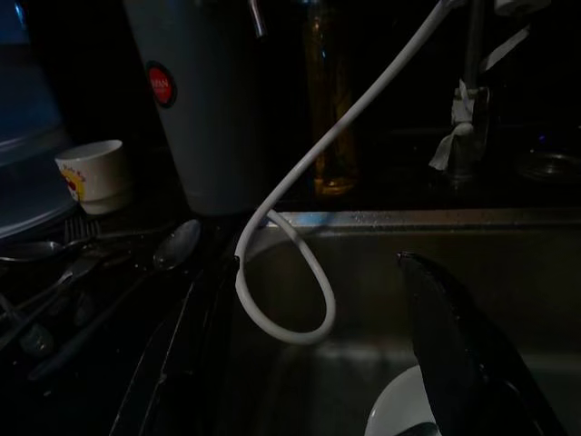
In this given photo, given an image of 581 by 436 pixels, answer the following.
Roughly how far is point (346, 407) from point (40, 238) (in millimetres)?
413

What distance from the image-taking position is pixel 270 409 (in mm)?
420

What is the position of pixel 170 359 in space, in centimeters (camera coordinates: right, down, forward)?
(-2.2, 2.7, 6.6)

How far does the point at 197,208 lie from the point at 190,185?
1.15 inches

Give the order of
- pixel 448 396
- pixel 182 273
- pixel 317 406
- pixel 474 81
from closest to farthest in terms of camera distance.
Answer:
pixel 448 396 → pixel 182 273 → pixel 474 81 → pixel 317 406

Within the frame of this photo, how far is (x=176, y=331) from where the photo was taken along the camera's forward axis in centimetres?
7.2

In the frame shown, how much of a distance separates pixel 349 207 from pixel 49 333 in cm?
31.7

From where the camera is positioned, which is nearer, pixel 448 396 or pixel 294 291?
pixel 448 396

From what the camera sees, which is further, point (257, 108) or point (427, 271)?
point (257, 108)

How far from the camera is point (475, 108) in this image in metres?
0.36

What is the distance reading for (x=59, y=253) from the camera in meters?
0.39

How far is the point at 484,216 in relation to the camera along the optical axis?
0.40 meters

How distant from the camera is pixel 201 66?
353 mm

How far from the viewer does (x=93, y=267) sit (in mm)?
350

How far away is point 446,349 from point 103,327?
10.87 inches

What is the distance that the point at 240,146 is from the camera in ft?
1.32

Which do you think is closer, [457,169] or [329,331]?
[329,331]

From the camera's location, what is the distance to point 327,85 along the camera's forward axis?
389mm

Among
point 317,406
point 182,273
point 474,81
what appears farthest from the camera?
point 317,406

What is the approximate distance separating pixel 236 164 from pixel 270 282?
14.2 cm

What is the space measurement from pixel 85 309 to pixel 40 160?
0.861ft

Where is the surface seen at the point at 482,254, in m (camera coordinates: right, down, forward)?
(0.212, 0.048, 0.403)

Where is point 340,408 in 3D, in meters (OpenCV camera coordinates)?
(0.059, 0.230, 0.426)
